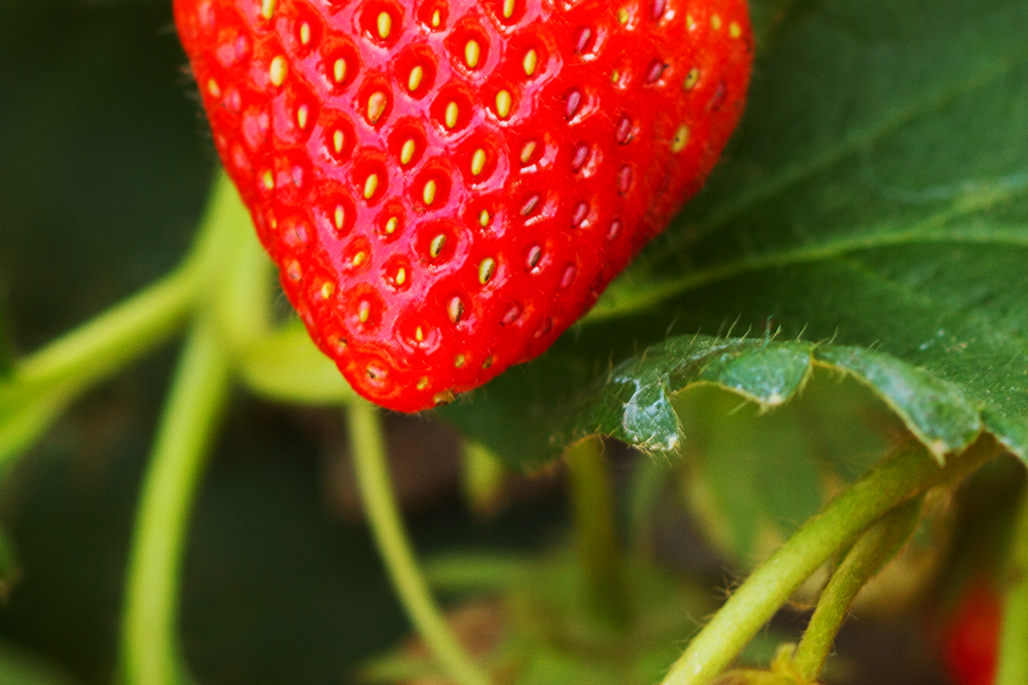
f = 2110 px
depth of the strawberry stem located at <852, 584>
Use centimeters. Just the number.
11.3

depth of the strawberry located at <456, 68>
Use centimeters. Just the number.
12.0

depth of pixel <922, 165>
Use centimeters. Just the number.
13.8

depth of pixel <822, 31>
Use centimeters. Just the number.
14.5

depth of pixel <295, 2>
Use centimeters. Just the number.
12.4

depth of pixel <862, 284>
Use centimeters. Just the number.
13.3

